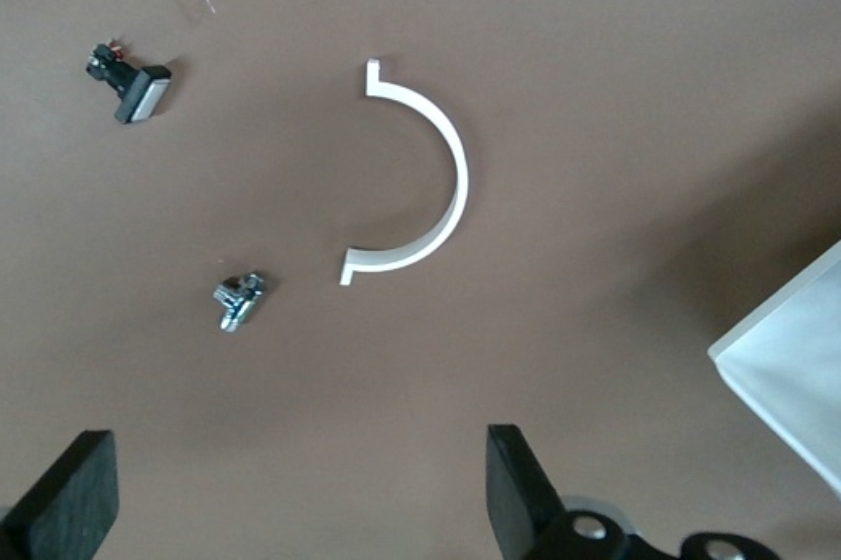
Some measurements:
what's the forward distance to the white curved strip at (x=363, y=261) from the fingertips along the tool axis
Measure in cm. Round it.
I'd say 38 cm.
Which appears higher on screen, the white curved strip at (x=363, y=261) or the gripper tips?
The white curved strip at (x=363, y=261) is higher in the photo.
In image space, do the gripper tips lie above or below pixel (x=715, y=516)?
In the image, the gripper tips are above pixel (x=715, y=516).
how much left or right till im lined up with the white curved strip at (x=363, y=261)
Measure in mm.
That's 26 mm right.
